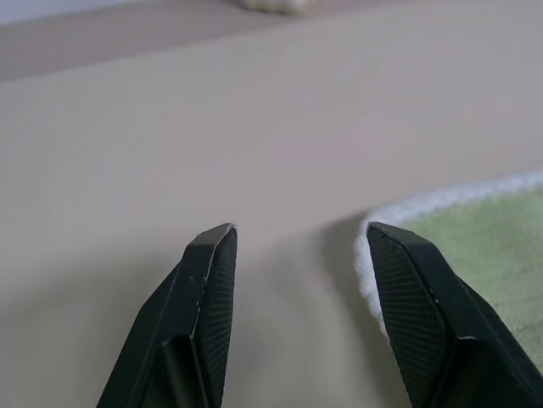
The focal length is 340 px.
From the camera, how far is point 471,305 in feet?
0.21

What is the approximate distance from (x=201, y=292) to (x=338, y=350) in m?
0.07

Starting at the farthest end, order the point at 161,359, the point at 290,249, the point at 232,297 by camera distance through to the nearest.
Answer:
1. the point at 290,249
2. the point at 232,297
3. the point at 161,359

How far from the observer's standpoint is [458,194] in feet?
0.57

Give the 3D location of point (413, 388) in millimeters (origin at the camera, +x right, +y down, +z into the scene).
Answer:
(31, 40, 72)

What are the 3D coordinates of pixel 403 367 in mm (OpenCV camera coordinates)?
(30, 37, 77)

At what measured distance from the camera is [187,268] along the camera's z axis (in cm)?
7.2

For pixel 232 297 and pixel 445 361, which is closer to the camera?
pixel 445 361

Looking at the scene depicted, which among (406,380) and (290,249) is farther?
(290,249)

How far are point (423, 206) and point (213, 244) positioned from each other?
130 mm

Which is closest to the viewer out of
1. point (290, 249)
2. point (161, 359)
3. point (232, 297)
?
point (161, 359)

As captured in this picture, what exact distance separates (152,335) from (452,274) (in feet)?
0.20

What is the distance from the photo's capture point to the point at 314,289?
0.464ft

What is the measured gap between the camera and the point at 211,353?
0.07 meters

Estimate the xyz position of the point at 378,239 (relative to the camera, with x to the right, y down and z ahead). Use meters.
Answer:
(0.030, 0.009, 0.092)

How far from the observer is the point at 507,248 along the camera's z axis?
6.03 inches

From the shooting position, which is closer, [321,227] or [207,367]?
[207,367]

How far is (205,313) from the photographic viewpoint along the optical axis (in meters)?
0.07

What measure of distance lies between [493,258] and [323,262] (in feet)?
0.25

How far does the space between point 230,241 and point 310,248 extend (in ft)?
0.23

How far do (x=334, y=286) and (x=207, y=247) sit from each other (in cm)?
8.2

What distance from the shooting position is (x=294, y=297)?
0.453 feet

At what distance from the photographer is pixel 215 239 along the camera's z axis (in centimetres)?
8.2
